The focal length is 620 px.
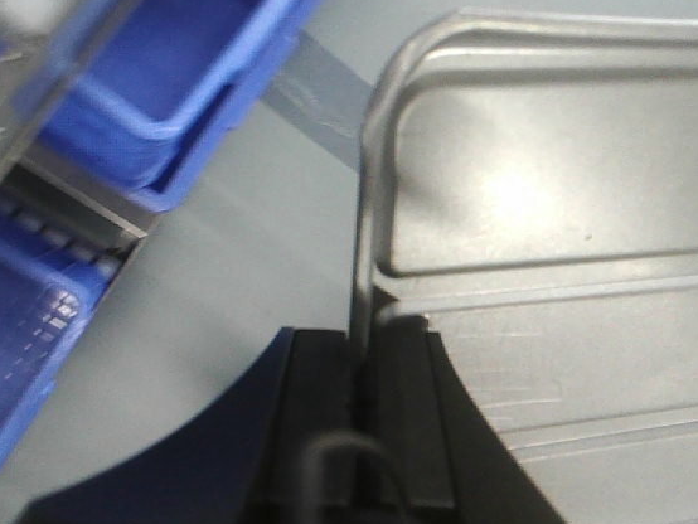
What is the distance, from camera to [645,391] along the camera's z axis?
18.6 centimetres

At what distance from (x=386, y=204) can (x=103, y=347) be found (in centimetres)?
86.6

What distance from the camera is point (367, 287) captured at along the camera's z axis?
0.428ft

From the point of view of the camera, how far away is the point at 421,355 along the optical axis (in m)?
0.106

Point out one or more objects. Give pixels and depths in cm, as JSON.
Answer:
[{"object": "silver tray", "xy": [562, 281], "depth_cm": 16.8}]

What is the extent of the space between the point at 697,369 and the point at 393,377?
129 mm

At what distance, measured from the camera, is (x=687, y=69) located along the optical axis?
14.4 centimetres

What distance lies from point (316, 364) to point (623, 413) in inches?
4.83

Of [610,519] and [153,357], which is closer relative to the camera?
[610,519]

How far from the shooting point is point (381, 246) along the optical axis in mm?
139

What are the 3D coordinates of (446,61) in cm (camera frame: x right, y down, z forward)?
(2.0, -4.2, 12.7)

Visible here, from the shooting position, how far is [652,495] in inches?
7.88

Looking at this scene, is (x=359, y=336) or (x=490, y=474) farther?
(x=359, y=336)

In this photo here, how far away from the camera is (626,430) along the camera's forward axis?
0.190 m

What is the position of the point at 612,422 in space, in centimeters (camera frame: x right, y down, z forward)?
(7.8, 4.7, 18.8)

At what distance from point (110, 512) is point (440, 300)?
0.109 metres

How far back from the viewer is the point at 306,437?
0.088 metres
